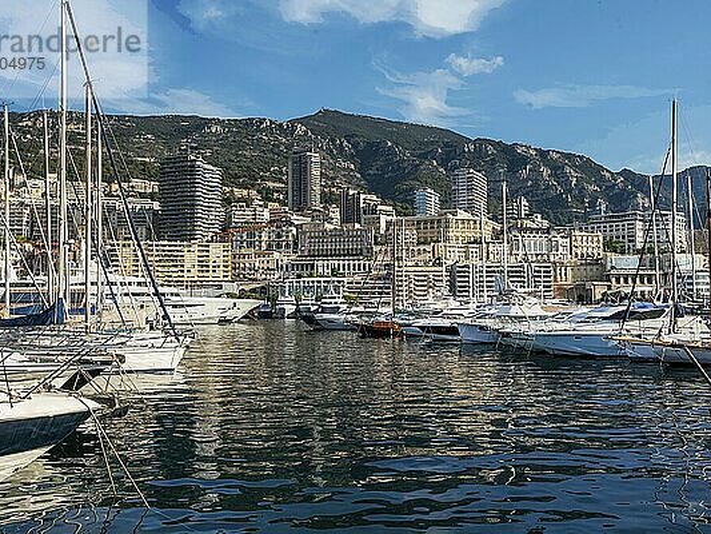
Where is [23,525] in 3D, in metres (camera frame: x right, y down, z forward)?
(-4.13, 3.21, 10.78)

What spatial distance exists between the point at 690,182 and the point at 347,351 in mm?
26099

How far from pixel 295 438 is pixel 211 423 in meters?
2.88

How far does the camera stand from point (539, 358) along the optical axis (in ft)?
126

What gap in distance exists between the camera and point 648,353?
35.4 m

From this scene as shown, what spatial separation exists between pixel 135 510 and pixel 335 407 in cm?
1043

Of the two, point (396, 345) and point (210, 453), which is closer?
point (210, 453)

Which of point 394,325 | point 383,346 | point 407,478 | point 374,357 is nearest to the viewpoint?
point 407,478

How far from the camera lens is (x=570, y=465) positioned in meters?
14.5

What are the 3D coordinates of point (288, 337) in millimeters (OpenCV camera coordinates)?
(-4891, 5137, 63798)

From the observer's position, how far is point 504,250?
259 feet

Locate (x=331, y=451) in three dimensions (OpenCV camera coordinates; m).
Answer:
(-0.43, 3.30, 15.53)

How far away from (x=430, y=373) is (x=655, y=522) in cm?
2086

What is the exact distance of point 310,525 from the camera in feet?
35.7

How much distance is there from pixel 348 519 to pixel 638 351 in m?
27.6

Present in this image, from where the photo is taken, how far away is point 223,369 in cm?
3414

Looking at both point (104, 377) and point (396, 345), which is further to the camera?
point (396, 345)

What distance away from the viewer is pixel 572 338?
39.6m

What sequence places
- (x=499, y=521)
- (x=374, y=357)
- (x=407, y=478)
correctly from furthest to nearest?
(x=374, y=357) > (x=407, y=478) > (x=499, y=521)

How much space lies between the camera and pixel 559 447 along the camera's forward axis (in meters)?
16.1

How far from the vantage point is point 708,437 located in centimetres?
1707

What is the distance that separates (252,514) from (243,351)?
116ft

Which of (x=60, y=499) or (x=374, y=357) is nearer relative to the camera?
(x=60, y=499)
